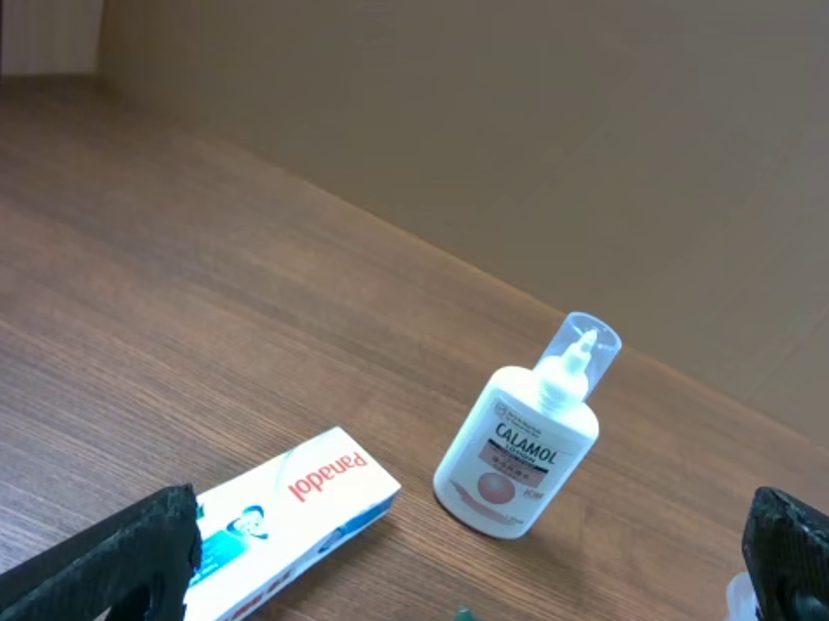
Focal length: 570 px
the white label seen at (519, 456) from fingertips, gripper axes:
Right: 0.022 m, down: 0.121 m, forward: 0.160 m
